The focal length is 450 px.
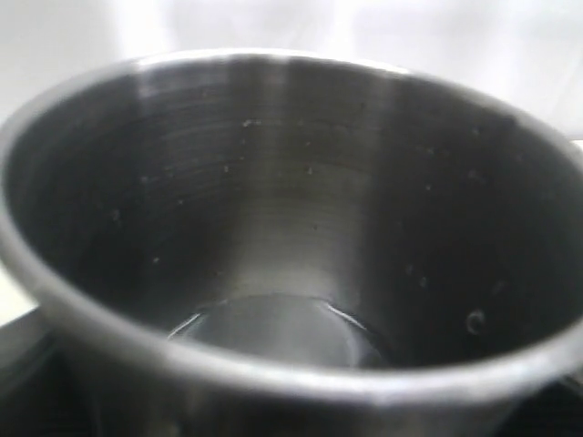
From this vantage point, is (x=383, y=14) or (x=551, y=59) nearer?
(x=383, y=14)

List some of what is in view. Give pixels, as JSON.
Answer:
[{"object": "steel cup", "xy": [291, 237]}]

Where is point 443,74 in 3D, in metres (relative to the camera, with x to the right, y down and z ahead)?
(0.133, -0.107, 0.391)

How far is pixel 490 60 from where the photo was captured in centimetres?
39.8

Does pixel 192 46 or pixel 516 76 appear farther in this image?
pixel 516 76

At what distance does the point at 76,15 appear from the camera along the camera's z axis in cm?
28.7

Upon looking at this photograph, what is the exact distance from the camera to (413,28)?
36.1cm

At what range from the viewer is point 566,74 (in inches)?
16.92

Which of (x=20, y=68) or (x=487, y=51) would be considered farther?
(x=487, y=51)

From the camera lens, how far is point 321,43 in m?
0.344

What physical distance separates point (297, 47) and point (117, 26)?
4.97 inches

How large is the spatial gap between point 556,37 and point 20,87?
43.5 cm

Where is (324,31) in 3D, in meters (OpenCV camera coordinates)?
(0.026, -0.126, 0.340)

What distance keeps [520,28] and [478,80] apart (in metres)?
0.052

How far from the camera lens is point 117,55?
306mm

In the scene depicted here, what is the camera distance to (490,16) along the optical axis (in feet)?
1.232

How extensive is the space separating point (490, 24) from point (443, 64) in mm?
49

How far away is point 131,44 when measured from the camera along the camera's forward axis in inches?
12.01
